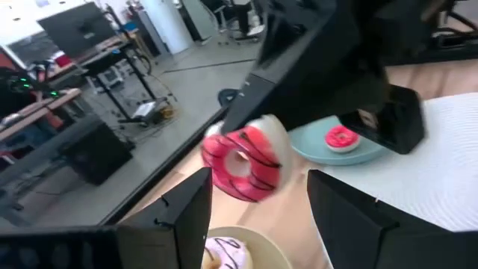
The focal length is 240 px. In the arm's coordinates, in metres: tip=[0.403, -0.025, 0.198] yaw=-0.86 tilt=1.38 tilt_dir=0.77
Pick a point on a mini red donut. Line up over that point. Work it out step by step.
Mini red donut: pixel (243, 160)
Where the gripper would land: (263, 179)
Gap right in the picture ≈ -0.009 m
Gap up in the picture ≈ 0.016 m
Picture right, in the arm's axes = (cos(yaw), sin(yaw)) = (cos(-0.86), sin(-0.86)) = (0.652, -0.758)
Picture up, in the arm's axes = (-sin(yaw), cos(yaw)) = (0.758, 0.652)
Move = gap right · picture right + gap up · picture up = -0.009 · (0.652, -0.758) + 0.016 · (0.758, 0.652) = (0.006, 0.017) m
Target = tip + move = (0.403, -0.025) + (0.006, 0.017) = (0.409, -0.008) m
Length of the move = √(0.006² + 0.017²) = 0.018 m
Lined up to begin with (within 0.02 m)? 0.018 < 0.02, so yes
